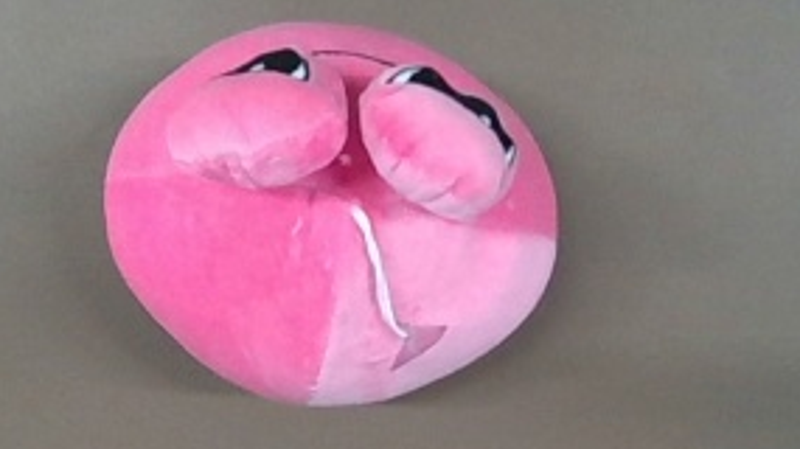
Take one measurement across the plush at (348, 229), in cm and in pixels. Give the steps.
Real span ~ 16.4 cm
Opposite edges: (185, 66), (475, 356)
Span in pixels = sqrt((475 - 185)**2 + (356 - 66)**2) = 410 px
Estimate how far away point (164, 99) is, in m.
0.43
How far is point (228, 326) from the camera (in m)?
0.42
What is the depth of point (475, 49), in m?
0.50
